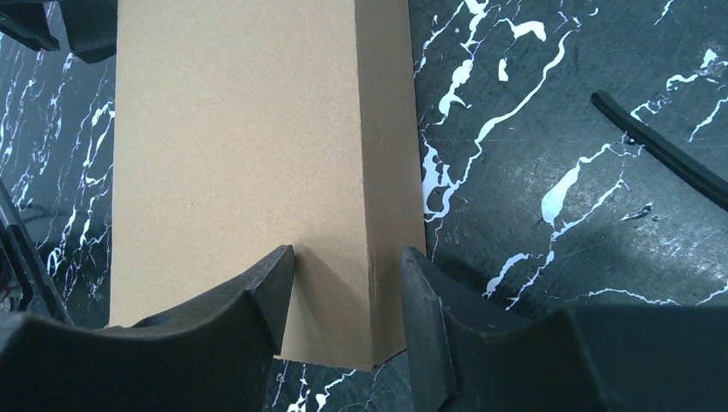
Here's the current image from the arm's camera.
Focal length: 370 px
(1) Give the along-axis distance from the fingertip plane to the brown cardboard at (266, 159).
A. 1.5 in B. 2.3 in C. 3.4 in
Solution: A.
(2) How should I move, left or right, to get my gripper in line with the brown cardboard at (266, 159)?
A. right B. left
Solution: B.
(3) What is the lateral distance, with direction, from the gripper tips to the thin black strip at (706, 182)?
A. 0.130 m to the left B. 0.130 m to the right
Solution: B.
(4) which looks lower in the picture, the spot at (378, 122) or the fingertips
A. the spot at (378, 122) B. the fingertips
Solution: B.
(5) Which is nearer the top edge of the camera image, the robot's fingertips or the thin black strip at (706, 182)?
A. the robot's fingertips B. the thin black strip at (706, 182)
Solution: B.
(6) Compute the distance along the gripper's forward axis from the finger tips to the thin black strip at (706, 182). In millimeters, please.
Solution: 8 mm
